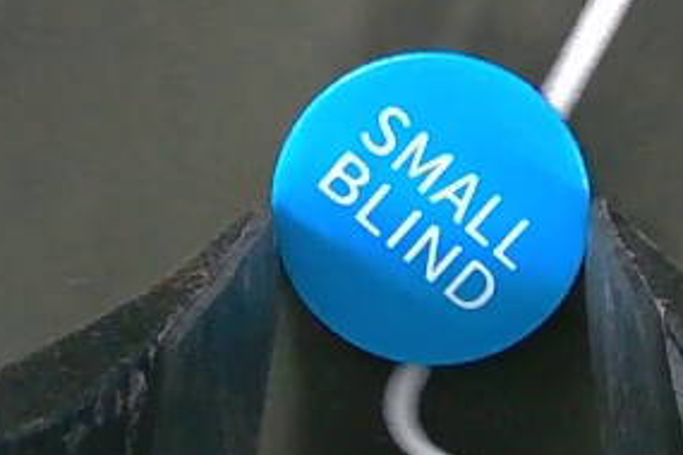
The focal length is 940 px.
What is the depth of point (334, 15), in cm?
15.5
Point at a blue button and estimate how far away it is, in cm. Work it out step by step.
Location: (430, 176)
Opposite edges: (274, 209), (588, 209)
Span in the image = 588 − 274 = 314 px
Real span ≈ 4.8 cm
Distance from the camera = focal length × real span / span in the image = 940 × 4.8 / 314 = 14.4 cm
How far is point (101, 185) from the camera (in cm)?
16.3
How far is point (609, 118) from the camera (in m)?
0.15
